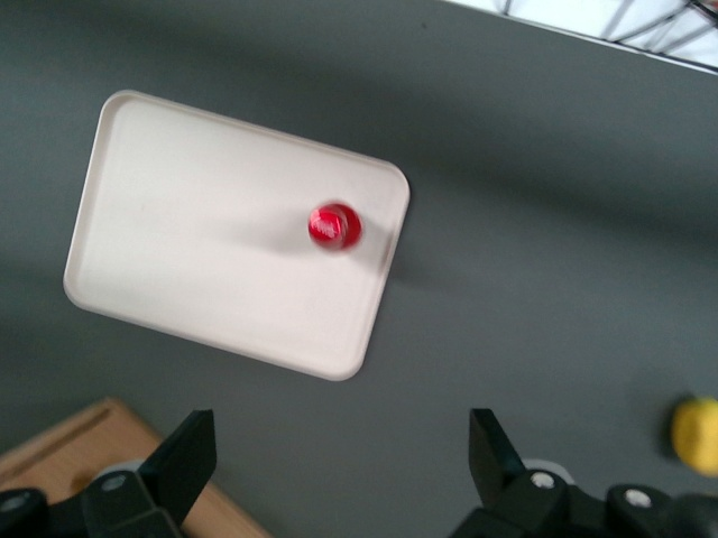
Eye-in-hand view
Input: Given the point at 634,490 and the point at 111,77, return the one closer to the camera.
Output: the point at 634,490
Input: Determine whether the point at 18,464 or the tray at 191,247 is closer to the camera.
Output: the point at 18,464
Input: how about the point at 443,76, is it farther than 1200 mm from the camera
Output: no
